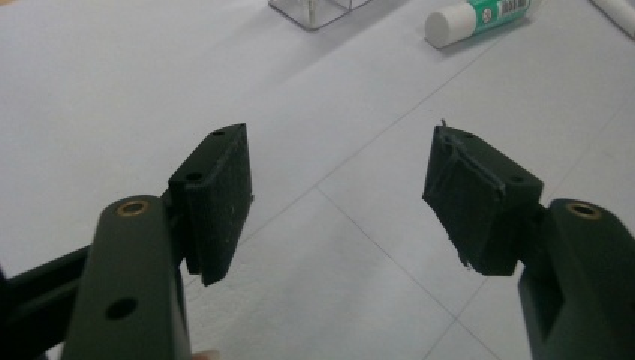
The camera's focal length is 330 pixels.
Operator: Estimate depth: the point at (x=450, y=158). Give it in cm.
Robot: about 9.4 centimeters
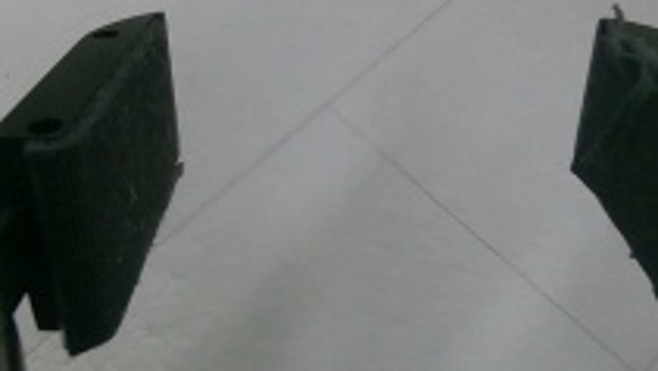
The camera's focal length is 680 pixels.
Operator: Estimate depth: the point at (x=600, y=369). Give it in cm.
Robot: about 14.4 centimeters
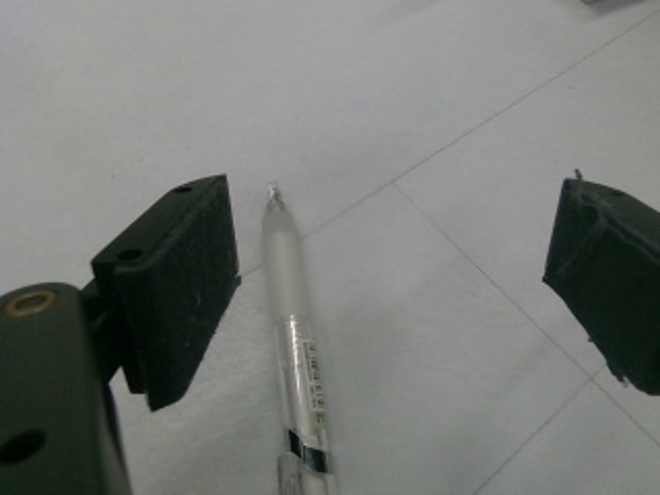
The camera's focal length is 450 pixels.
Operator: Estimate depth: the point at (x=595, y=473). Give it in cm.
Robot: about 11.4 centimeters
